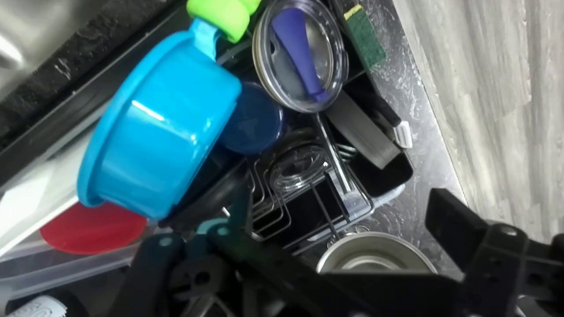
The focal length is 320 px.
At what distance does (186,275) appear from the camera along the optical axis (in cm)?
10.5

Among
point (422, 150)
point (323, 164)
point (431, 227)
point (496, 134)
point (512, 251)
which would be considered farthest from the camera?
point (496, 134)

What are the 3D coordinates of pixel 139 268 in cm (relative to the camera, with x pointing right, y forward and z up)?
(-4.1, 9.4, -3.2)

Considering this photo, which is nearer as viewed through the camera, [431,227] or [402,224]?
[431,227]

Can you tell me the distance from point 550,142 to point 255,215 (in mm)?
2557

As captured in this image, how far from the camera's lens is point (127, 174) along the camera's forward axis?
161 mm

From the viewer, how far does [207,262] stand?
109 millimetres

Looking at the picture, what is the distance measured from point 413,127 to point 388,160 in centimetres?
30.6

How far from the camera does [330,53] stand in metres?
0.253

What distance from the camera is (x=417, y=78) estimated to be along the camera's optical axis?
1.559ft

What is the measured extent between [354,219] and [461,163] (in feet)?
6.630

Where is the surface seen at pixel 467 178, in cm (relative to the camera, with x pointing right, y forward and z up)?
(129.5, 226.2, -13.5)

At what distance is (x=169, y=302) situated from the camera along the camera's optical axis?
88 millimetres

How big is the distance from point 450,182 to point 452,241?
600 millimetres

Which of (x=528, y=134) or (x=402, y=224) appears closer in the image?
(x=402, y=224)

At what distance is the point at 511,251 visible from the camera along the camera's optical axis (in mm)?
100

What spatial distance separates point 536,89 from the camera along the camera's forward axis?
1822mm

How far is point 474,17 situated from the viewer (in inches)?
55.81

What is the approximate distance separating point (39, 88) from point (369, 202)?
0.411 metres

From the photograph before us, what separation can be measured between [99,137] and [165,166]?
0.104ft

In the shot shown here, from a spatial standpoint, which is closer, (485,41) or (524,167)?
(485,41)

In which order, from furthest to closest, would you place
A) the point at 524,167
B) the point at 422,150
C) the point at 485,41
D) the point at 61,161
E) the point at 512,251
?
1. the point at 524,167
2. the point at 485,41
3. the point at 422,150
4. the point at 61,161
5. the point at 512,251

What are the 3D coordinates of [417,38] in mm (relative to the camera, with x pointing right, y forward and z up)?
(591, 1415, 530)
